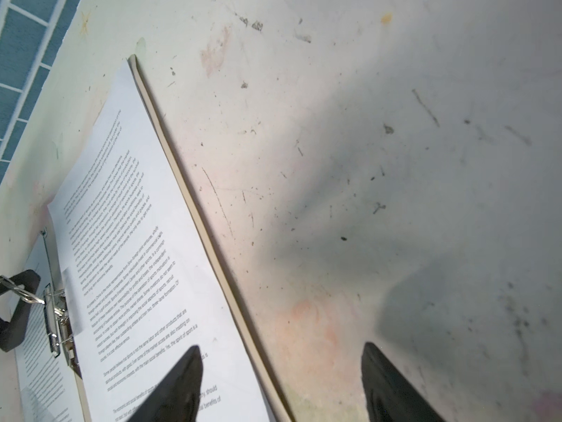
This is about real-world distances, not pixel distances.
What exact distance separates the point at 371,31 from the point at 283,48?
0.153 ft

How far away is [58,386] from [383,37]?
45.4 cm

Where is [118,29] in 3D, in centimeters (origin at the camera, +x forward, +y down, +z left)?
(23.4, -16.5, 15.9)

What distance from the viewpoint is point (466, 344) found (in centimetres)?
8.6

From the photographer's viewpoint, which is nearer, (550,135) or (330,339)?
(550,135)

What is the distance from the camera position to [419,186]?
9.7cm

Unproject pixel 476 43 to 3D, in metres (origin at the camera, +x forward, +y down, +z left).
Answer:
(0.091, -0.058, -0.072)

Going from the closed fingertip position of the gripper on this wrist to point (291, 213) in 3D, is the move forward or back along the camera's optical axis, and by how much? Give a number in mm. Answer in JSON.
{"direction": "forward", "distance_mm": 34}

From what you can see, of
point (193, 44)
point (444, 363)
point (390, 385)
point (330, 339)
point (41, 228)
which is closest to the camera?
point (390, 385)

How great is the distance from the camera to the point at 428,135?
0.318ft

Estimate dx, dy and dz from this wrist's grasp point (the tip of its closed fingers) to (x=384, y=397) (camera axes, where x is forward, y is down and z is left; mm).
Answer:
(-22, -1, -34)

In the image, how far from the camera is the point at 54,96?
319mm

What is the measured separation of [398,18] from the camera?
105 mm

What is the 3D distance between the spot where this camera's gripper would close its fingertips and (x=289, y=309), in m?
0.033

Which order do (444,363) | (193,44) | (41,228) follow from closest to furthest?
(444,363) → (193,44) → (41,228)

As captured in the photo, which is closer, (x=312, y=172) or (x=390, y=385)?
(x=390, y=385)

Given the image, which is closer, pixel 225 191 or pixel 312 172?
pixel 312 172

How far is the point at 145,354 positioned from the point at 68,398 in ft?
0.605

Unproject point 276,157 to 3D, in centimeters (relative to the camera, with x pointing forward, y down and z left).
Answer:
(13.4, -2.8, 0.3)

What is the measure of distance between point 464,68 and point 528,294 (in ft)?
0.258

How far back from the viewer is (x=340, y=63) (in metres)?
0.117

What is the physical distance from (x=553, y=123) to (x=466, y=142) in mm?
22

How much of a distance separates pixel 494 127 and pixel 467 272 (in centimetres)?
4.9

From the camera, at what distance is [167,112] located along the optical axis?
18.7 centimetres

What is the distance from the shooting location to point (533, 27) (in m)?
0.083

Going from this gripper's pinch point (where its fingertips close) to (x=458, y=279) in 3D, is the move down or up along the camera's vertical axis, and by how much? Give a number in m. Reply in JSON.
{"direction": "up", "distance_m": 0.030}

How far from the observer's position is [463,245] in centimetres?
8.9
